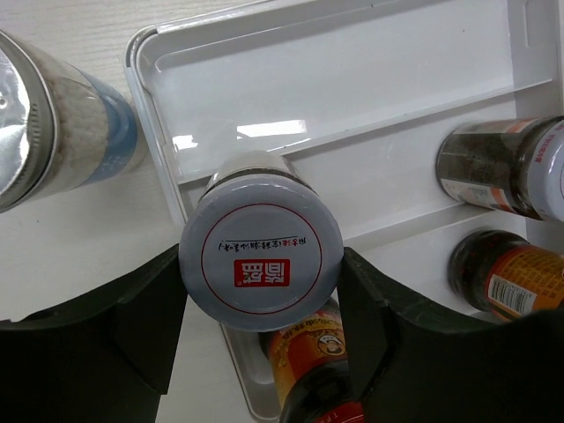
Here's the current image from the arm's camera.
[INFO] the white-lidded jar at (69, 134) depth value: 4 inches
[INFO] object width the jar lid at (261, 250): 2 inches
